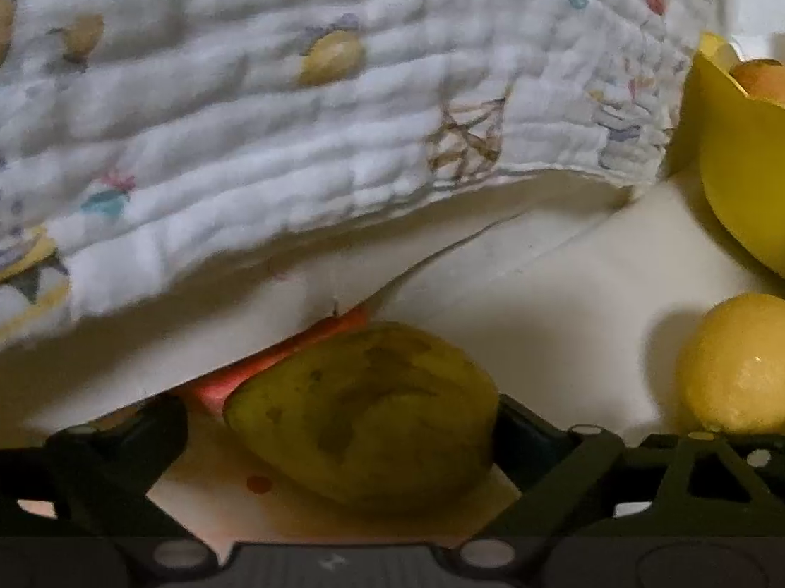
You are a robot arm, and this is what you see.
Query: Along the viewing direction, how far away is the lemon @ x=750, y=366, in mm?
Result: 118 mm.
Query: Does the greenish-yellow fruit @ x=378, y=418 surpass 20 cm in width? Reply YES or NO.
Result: NO.
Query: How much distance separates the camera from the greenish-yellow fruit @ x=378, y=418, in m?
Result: 0.11 m.
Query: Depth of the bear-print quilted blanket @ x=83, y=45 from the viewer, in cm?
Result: 7 cm.
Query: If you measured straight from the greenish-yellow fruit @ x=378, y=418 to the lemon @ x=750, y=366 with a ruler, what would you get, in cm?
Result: 12 cm.
